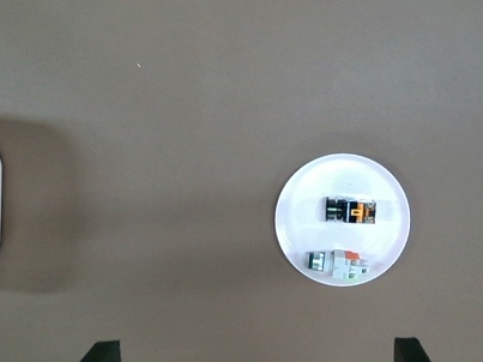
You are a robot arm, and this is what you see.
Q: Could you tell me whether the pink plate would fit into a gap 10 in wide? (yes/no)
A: Yes.
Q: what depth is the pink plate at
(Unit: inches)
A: 25.5 in.
